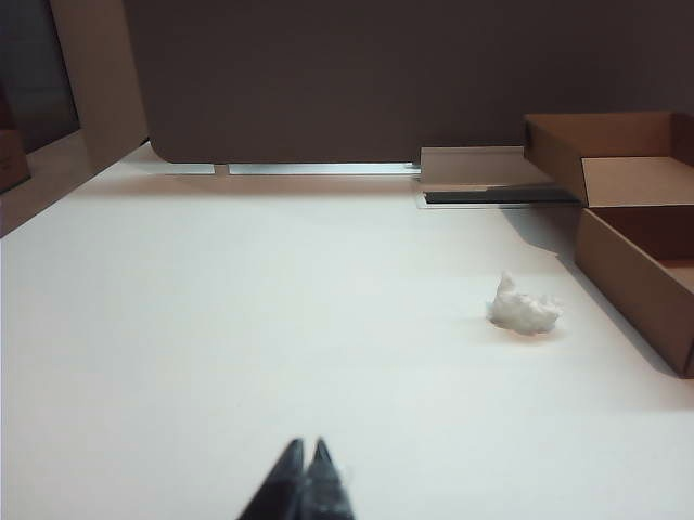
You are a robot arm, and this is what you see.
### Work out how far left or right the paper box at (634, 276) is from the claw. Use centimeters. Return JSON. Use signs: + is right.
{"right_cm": 23.6}

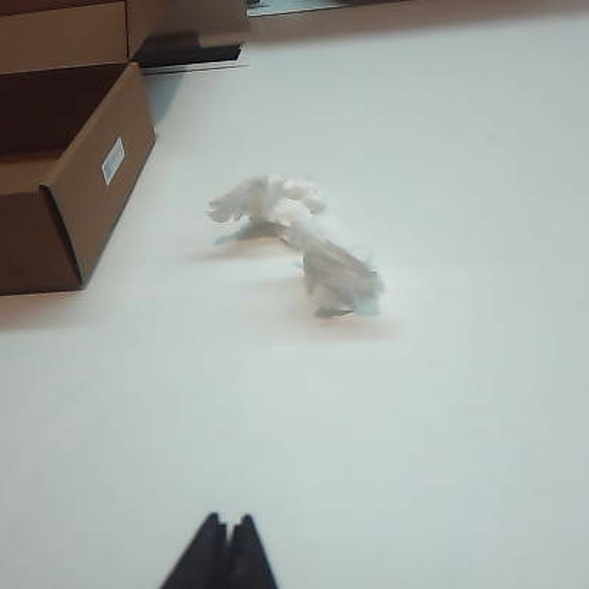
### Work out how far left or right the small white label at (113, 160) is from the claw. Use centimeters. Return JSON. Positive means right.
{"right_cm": -10.9}

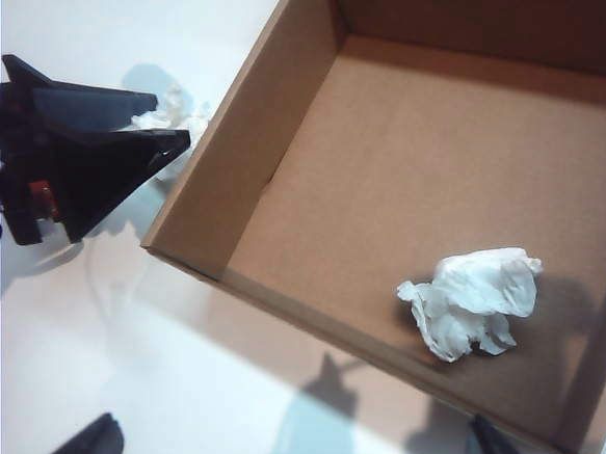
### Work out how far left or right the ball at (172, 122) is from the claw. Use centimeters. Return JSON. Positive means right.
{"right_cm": -10.6}

